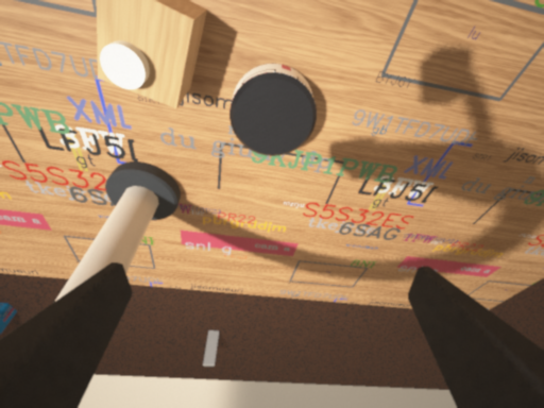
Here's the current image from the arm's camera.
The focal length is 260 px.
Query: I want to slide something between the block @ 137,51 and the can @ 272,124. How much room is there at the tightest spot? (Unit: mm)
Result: 42 millimeters.
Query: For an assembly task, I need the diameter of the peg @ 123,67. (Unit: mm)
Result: 31 millimeters.
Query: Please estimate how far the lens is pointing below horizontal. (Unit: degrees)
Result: 47 deg.
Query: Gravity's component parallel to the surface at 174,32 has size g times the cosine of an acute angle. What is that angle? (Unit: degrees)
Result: 90 deg.
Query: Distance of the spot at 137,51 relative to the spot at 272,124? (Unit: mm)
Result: 123 millimeters.
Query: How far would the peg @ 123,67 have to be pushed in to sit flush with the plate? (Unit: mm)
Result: 10 millimeters.
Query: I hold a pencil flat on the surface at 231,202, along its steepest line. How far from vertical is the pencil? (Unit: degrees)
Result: 90 deg.
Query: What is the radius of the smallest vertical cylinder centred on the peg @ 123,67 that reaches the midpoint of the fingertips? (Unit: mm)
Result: 112 millimeters.
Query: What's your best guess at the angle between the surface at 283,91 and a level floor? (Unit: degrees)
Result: 0 deg.
